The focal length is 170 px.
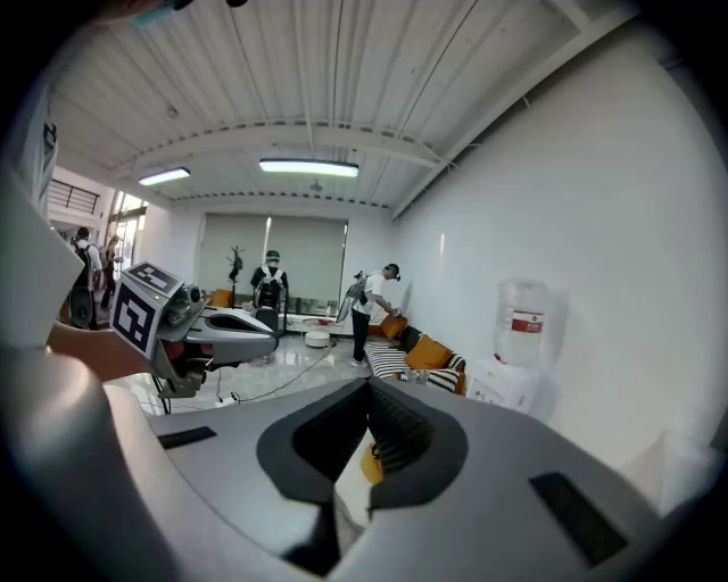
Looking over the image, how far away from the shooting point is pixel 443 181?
1.830m

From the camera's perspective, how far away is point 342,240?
11.326 ft

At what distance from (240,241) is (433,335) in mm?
3951

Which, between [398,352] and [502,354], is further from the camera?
[398,352]

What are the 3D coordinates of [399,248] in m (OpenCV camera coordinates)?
(0.573, -0.847, 3.159)

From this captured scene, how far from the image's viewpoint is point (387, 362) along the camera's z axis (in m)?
1.767

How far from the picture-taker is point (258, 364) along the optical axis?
1936mm

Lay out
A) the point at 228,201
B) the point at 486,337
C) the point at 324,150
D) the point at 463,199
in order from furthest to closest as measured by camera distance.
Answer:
the point at 228,201, the point at 324,150, the point at 463,199, the point at 486,337

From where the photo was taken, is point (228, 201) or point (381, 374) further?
point (228, 201)

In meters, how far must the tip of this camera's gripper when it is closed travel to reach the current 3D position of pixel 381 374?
1.556

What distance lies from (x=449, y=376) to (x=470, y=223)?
1.356 metres

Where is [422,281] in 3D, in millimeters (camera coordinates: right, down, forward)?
(708, -157, 2230)

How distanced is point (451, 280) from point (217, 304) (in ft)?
12.439

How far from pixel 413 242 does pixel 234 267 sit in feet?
10.541

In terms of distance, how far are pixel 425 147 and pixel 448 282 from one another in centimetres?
149.3

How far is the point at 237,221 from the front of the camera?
2980 mm

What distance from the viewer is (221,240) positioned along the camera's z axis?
114.57 inches

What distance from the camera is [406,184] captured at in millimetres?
2431

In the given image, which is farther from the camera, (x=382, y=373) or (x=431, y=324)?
(x=431, y=324)

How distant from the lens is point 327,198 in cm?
313.4

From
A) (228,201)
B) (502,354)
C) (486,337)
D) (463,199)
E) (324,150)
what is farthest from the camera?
(228,201)

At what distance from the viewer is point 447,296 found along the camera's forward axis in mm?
1679

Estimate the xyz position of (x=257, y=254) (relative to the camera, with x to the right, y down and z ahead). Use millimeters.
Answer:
(-2308, -807, 3136)

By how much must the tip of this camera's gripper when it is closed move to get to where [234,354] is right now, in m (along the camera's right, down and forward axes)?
(-0.146, 0.016, 0.053)

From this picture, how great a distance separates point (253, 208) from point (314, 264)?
174.7 centimetres

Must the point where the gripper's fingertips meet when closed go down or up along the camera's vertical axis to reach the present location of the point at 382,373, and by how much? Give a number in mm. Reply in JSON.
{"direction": "down", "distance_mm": 699}

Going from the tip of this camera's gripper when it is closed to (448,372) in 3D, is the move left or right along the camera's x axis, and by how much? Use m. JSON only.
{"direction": "right", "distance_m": 0.652}
